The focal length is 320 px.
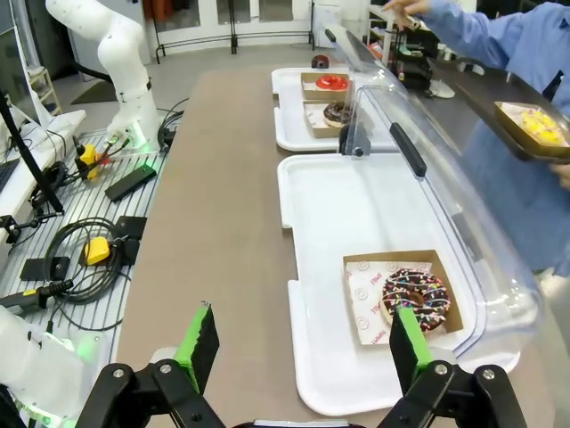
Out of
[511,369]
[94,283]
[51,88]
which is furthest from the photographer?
[51,88]

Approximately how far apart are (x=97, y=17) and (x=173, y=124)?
1.446 feet

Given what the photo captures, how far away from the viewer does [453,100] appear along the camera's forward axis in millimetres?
3006

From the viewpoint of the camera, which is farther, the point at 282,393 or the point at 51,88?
the point at 51,88

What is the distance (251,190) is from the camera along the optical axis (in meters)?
0.587

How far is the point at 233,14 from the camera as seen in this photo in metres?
3.601

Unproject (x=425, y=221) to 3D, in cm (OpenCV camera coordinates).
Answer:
(23.8, 0.1, 51.4)

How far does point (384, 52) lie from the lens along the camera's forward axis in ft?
9.854

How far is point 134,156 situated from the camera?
91.9 cm

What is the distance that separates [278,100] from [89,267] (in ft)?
2.084

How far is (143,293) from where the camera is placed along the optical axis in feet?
1.446

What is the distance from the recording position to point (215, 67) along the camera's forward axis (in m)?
3.384

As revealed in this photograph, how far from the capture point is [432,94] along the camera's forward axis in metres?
3.085

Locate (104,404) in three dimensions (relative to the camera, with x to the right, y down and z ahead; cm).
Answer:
(-5.2, 5.3, 7.2)

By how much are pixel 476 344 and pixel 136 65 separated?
39.04 inches

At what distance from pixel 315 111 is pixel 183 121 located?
338mm

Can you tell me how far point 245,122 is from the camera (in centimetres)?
75.8

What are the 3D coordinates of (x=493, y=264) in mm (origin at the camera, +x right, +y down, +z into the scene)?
(183, 38, 241)

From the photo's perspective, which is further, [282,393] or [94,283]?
[94,283]

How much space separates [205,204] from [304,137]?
0.889 feet

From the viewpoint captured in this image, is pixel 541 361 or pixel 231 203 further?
pixel 231 203

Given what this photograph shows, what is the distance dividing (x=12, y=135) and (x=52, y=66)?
4502 millimetres

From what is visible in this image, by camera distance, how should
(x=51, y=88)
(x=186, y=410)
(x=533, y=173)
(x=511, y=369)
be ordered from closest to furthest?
(x=186, y=410) < (x=511, y=369) < (x=533, y=173) < (x=51, y=88)
